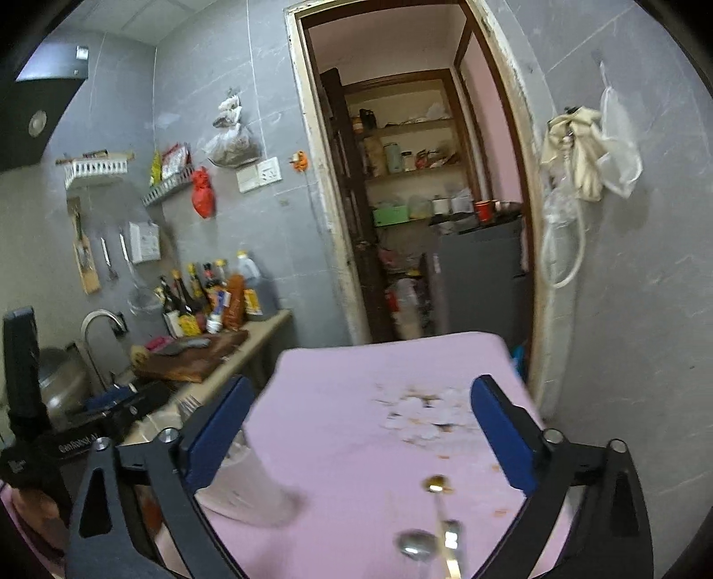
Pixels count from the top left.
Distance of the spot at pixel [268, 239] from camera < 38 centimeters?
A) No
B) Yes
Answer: A)
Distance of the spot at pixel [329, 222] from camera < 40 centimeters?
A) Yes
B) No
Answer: B)
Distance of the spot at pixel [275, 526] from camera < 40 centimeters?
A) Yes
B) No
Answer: A)
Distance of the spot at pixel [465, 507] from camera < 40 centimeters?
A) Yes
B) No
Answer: A)
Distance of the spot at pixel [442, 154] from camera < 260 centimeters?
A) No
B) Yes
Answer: B)
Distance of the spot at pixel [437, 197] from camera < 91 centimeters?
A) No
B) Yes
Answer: A)
